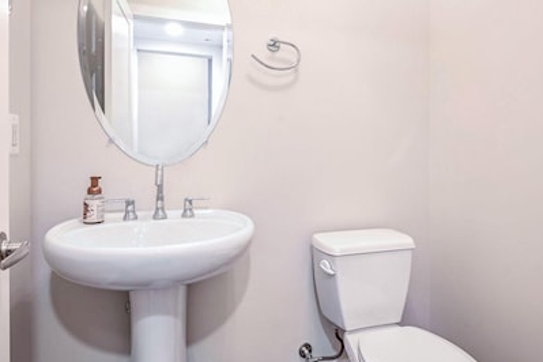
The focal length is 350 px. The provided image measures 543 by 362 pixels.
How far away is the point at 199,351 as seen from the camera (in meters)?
1.43

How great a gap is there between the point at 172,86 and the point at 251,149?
39 cm

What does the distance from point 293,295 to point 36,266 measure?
968 mm

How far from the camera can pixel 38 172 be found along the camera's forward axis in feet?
4.00

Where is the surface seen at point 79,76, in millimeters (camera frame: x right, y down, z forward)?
(-671, -372, 1231)

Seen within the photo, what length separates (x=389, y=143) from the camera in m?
1.60

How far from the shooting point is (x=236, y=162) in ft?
4.60

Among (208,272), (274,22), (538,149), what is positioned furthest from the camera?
(274,22)

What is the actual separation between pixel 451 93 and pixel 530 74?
1.19 ft

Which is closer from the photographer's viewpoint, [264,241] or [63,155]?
[63,155]

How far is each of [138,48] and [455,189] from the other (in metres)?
1.46

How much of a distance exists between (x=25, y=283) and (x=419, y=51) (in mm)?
1854

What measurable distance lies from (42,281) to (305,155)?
1061mm

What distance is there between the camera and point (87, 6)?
4.01 ft

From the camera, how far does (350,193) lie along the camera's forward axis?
5.13 feet

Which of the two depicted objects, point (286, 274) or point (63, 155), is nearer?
point (63, 155)

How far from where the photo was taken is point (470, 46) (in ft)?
4.56

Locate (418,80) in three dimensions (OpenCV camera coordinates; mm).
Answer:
(720, -492, 1615)

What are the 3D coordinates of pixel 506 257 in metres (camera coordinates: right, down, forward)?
(0.90, 0.29, 1.29)

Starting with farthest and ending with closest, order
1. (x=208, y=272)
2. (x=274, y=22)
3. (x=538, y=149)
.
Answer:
(x=274, y=22) → (x=538, y=149) → (x=208, y=272)

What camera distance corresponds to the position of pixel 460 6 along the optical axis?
142 centimetres

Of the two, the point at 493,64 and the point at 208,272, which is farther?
the point at 493,64

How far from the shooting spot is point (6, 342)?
2.31 feet
